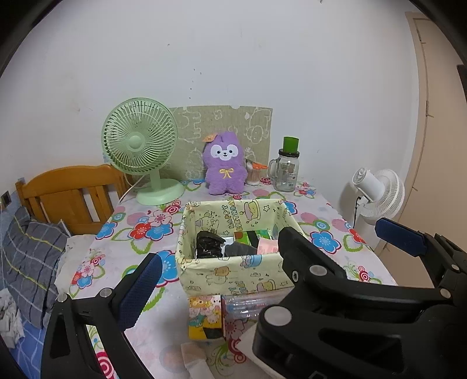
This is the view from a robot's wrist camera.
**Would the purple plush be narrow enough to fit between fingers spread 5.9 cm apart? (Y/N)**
N

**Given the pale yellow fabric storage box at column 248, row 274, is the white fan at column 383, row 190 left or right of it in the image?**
right

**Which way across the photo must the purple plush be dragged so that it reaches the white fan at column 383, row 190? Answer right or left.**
right

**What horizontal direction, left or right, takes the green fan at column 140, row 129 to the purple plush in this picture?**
right

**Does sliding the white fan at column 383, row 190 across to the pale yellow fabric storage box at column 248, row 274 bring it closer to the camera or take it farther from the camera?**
closer

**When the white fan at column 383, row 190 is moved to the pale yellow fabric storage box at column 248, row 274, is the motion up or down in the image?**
down

